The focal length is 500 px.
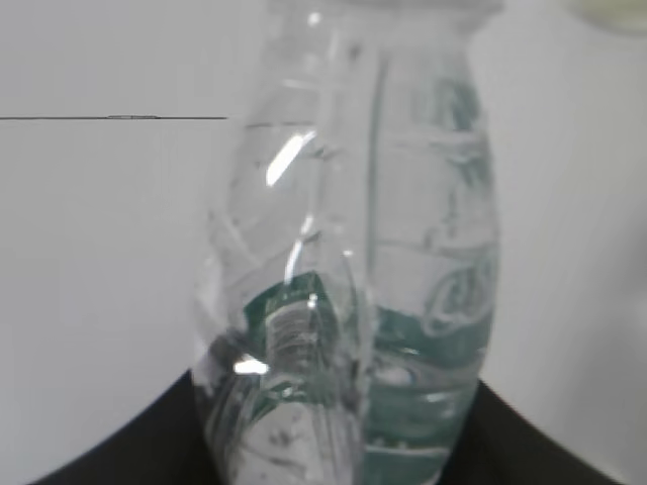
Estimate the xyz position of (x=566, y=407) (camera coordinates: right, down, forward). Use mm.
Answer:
(111, 83, 228)

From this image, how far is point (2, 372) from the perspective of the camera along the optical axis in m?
0.36

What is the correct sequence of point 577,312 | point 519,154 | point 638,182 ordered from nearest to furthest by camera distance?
point 638,182
point 577,312
point 519,154

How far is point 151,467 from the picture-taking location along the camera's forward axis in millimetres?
68

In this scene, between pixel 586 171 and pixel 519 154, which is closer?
pixel 586 171

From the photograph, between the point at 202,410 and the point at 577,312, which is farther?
the point at 577,312

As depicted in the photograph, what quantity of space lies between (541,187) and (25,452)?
15.34 inches

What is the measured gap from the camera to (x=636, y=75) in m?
0.18

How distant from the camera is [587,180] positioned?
212 mm

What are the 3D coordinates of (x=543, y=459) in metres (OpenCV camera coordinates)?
(0.032, 0.033, 0.072)

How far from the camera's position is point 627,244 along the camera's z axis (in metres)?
0.19

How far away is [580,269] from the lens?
217mm

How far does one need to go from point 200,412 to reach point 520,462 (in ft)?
0.16

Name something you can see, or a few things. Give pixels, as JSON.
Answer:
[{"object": "clear bottle", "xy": [349, 263]}]

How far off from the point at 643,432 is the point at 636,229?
74 mm

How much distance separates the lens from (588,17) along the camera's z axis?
0.21m

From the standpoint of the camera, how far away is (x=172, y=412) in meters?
0.08
